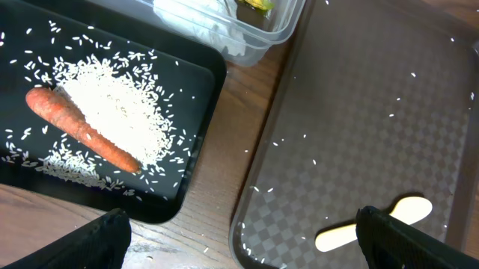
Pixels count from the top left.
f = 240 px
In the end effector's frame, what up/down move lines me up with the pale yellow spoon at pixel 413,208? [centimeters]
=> down 15 cm
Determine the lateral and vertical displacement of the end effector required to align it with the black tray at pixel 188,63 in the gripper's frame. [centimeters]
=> left 6 cm and up 2 cm
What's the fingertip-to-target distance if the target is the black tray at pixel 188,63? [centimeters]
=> ~23 cm
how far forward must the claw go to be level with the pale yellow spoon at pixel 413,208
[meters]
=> ~0.17 m
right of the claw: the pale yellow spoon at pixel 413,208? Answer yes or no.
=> yes
